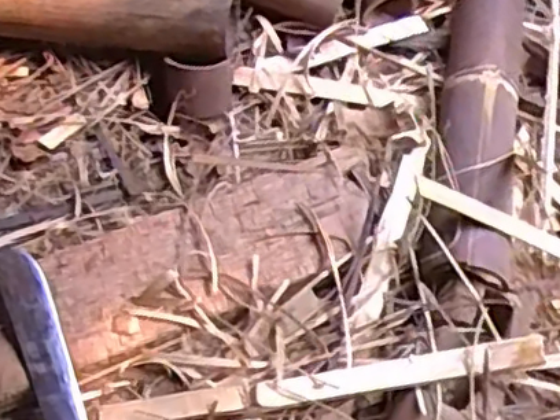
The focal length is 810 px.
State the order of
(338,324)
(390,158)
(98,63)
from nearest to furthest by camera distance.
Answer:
(338,324) → (390,158) → (98,63)

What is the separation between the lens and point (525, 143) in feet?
2.774

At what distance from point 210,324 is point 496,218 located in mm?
278

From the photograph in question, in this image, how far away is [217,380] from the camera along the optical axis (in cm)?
72.3

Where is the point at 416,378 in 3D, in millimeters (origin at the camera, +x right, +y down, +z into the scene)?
(117, 145, 703)

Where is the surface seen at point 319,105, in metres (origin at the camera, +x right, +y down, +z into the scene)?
(0.043, -0.118, 0.910)

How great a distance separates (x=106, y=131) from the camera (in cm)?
89.5

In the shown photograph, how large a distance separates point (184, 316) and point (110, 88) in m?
0.301

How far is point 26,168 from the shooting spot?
2.852 ft

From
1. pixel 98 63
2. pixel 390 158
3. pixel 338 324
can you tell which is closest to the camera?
pixel 338 324

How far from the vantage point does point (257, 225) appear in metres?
0.786

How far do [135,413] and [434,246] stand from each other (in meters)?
0.313

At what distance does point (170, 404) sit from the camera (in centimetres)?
72.1

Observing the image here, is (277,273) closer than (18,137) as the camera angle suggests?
Yes

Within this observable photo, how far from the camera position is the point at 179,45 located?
880mm

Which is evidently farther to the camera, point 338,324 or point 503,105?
point 503,105

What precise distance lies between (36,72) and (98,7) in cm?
11.1

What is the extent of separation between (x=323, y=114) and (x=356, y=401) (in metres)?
0.323

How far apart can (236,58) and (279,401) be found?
40.9 centimetres

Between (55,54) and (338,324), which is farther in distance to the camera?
(55,54)

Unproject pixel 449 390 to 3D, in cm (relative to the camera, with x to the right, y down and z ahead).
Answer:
(15.2, 16.3, 73.8)

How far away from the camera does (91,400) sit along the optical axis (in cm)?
73.7

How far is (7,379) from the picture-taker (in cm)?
71.1
